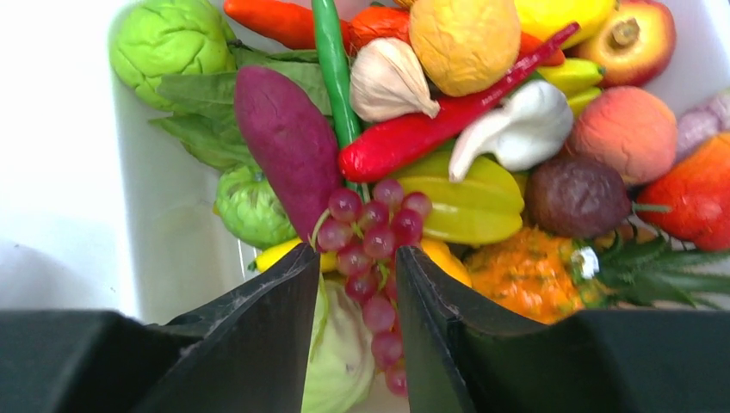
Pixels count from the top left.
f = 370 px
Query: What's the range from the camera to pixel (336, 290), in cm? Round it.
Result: Looks like 22 centimeters.
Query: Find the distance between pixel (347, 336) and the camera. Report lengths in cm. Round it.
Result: Approximately 21 centimeters.
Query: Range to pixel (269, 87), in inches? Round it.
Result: Estimated at 8 inches.
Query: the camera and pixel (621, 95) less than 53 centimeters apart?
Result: yes
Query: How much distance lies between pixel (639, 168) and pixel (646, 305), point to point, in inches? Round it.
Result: roughly 4 inches
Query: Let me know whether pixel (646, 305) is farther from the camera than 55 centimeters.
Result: no
